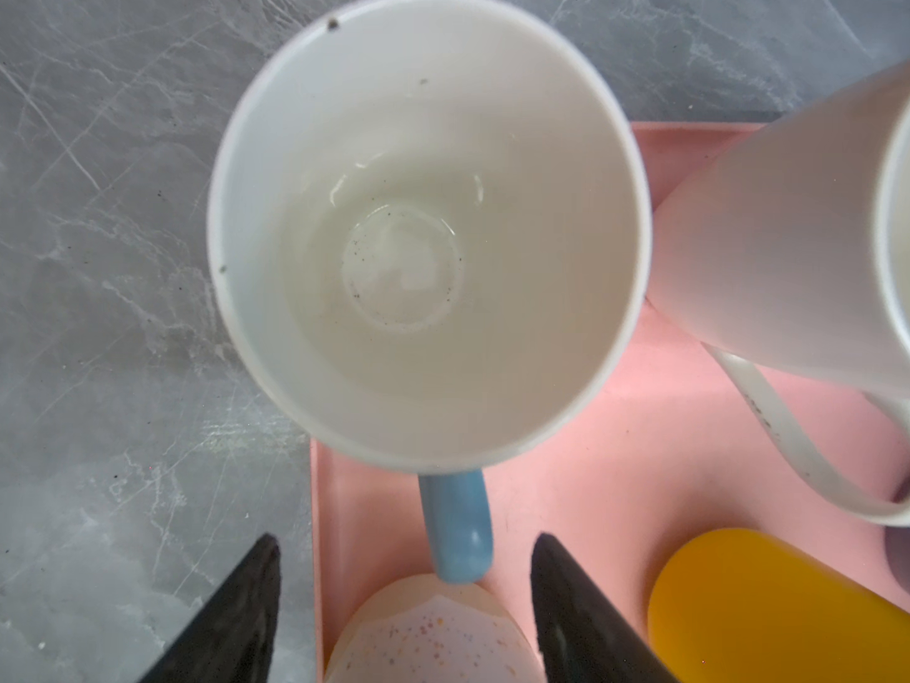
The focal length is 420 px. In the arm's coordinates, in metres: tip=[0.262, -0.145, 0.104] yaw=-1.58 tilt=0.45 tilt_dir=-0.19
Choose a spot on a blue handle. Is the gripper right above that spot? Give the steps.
Blue handle: pixel (459, 523)
Going straight down, the gripper lands at: (385, 438)
Error right in the picture: about 0.012 m
Error up in the picture: about 0.010 m (measured in the arm's xy plane; from this camera angle, the point appears below the landing spot)
Picture right, in the arm's axes = (cos(yaw), sin(yaw)) = (cos(-1.58), sin(-1.58)) = (-0.009, -1.000)
Picture up, in the arm's axes = (-sin(yaw), cos(yaw)) = (1.000, -0.009)
Move = error right * picture right + error up * picture up = 0.012 * (-0.009, -1.000) + 0.010 * (1.000, -0.009) = (0.010, -0.012) m
New position = tip + move = (0.262, -0.145) + (0.010, -0.012) = (0.272, -0.157) m
Distance to move = sqrt(0.010^2 + (-0.012)^2) = 0.016 m
Lined up (within 0.02 m)? 0.016 < 0.02, so yes
